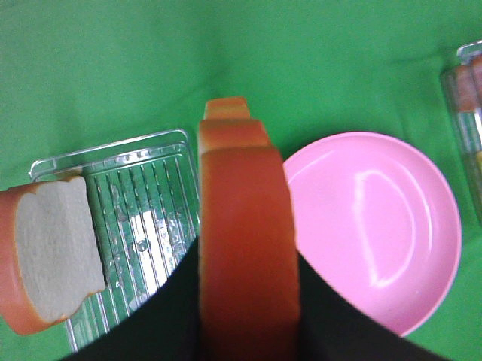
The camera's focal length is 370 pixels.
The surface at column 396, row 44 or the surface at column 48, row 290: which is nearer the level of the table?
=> surface at column 396, row 44
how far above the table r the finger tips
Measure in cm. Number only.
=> 25.6
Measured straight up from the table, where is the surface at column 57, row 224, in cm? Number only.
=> 8.2
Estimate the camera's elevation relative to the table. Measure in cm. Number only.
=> 37.7
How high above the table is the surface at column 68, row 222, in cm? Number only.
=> 6.5
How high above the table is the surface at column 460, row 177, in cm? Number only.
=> 0.0
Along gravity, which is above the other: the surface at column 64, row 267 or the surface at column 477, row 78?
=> surface at column 64, row 267
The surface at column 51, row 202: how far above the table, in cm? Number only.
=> 8.5
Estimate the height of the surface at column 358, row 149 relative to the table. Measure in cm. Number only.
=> 1.7
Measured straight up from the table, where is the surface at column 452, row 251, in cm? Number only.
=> 2.7
